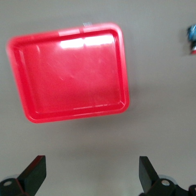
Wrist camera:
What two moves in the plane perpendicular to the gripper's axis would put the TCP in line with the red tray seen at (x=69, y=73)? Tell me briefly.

Go 9.6 centimeters left and 11.6 centimeters up.

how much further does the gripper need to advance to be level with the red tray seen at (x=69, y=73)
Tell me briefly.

About 34.3 centimeters, forward only.

